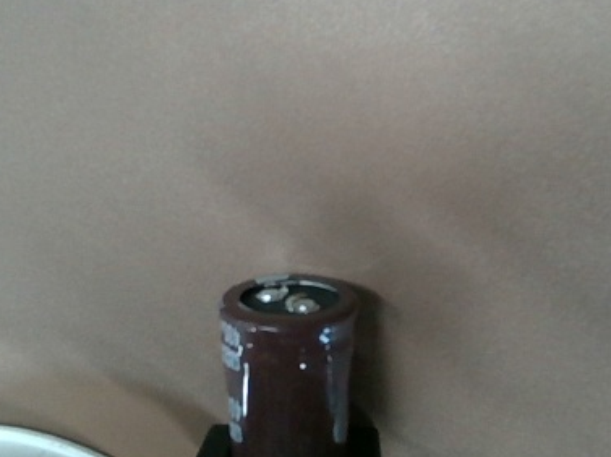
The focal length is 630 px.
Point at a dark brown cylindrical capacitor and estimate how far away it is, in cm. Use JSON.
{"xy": [287, 324], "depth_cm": 12.3}
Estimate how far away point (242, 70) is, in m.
0.139
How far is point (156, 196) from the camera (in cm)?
15.2
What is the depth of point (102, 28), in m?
0.143
